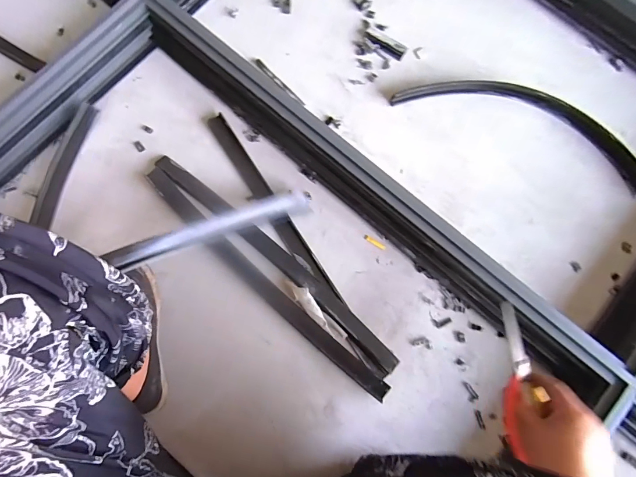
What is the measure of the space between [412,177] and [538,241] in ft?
0.818

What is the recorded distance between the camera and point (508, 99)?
71.8 centimetres

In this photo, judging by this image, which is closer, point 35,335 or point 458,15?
point 35,335

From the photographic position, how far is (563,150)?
2.315ft

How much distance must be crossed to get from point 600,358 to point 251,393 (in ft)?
1.728

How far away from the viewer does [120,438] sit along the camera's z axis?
10.34 inches

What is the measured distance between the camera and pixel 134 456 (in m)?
0.278

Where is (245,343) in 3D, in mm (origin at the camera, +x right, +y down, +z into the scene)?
(-125, 181, 574)

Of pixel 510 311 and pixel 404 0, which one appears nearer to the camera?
pixel 510 311

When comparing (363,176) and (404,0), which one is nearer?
(363,176)

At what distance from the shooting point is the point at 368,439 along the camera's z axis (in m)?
0.546

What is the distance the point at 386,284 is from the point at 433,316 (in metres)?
0.094

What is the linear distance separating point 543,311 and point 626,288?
0.733 ft

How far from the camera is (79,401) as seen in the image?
0.221 m

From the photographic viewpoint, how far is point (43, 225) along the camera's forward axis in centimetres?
56.8

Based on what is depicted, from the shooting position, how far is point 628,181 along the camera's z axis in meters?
0.694

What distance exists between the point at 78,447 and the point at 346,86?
682 millimetres

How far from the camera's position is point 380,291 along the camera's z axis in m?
0.609

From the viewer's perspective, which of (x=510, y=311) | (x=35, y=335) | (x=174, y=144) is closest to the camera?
(x=35, y=335)

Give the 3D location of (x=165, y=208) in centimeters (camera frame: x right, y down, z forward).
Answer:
(-27.0, -5.1, 59.7)

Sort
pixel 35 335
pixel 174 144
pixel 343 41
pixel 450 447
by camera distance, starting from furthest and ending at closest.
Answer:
pixel 343 41, pixel 174 144, pixel 450 447, pixel 35 335

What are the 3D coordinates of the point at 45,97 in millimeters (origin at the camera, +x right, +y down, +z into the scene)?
(-469, -240, 579)

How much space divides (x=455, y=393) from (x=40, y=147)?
83.5 centimetres
